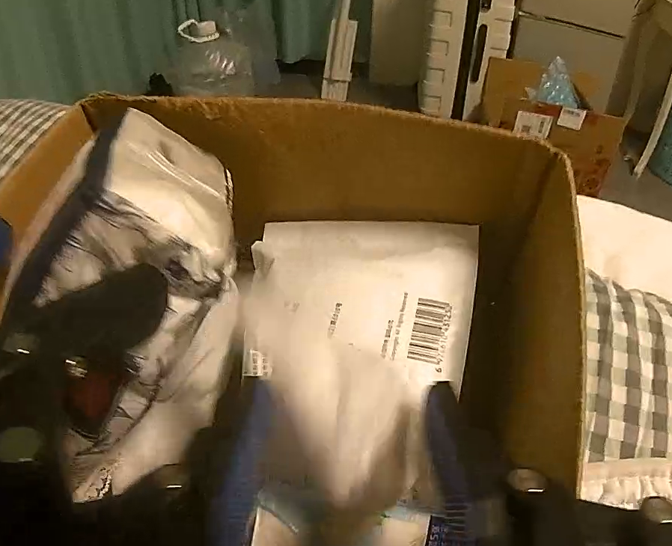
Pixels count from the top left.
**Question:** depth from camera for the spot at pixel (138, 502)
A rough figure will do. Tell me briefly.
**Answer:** Approximately 7cm.

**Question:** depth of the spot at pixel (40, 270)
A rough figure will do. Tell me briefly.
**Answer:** Around 10cm.

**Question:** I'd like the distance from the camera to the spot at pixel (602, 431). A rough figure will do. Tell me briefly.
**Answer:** Maybe 19cm.

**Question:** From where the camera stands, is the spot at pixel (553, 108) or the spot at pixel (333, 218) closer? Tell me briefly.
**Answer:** Should be the spot at pixel (333, 218).

